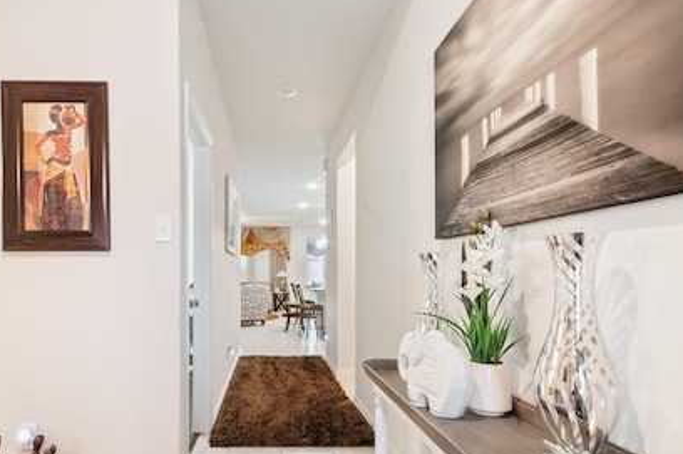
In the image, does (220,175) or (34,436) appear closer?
(34,436)

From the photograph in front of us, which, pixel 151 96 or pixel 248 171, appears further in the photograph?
pixel 248 171

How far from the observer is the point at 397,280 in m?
2.37

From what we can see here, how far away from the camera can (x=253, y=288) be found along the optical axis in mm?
8740

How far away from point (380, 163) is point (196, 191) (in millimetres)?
1289

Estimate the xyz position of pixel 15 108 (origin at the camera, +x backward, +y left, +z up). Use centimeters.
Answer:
(-172, 151, 55)

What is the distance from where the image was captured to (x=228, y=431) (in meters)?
2.61

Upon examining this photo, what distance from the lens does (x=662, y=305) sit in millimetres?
907

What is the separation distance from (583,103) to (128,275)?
1.76 m

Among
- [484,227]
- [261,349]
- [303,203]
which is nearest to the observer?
[484,227]

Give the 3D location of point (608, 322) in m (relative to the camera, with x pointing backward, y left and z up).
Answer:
(-1.01, -0.58, -0.22)

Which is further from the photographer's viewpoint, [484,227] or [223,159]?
[223,159]

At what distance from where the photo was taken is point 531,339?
126 centimetres

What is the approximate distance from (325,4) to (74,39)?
4.64 ft

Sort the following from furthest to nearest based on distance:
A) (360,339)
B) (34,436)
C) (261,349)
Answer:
(261,349)
(360,339)
(34,436)

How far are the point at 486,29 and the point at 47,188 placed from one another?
1.88 meters

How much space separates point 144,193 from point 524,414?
1.68 metres

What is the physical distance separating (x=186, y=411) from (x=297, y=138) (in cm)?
356

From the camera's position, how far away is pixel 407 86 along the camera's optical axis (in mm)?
2293

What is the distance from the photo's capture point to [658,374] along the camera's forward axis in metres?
0.90

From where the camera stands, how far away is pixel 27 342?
1652mm

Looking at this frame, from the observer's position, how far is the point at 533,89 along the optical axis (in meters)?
1.26

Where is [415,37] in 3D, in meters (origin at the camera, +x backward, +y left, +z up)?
(-2.20, -0.34, 0.93)
